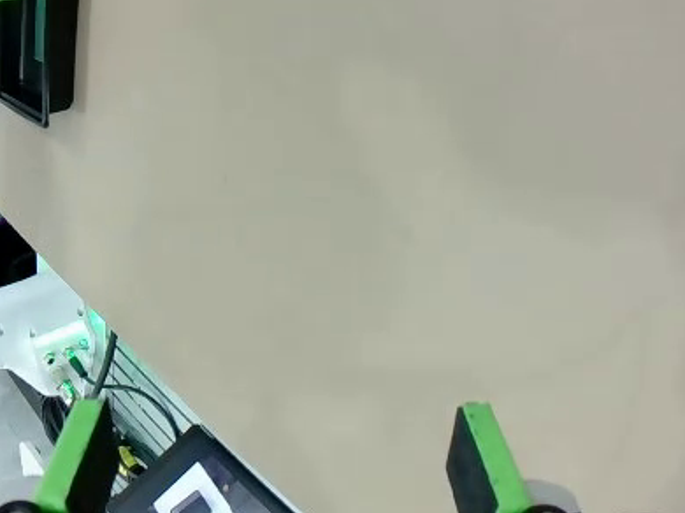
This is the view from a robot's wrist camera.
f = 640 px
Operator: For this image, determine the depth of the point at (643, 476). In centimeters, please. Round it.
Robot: Around 22 centimeters.
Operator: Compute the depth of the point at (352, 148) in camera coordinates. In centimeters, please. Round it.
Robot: The point at (352, 148) sits about 29 centimeters away.
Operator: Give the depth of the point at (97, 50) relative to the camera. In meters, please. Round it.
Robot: Looks like 0.43 meters.
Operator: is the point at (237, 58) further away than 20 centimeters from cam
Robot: Yes.
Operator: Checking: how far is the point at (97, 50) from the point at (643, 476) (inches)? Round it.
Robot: It's about 18 inches.
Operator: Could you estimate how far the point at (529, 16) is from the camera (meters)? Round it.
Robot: The camera is 0.22 meters from the point at (529, 16).
